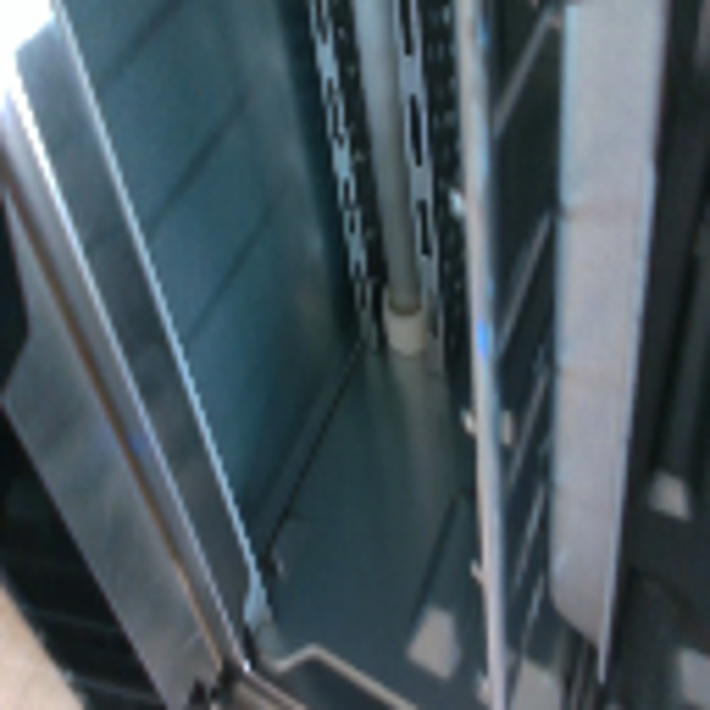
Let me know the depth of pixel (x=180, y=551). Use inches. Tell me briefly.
Looks like 6.0 in.
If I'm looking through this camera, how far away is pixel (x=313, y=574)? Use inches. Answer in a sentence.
It's 7.4 in away.
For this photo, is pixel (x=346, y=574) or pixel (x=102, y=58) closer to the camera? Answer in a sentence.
Pretty sure it's pixel (x=102, y=58).
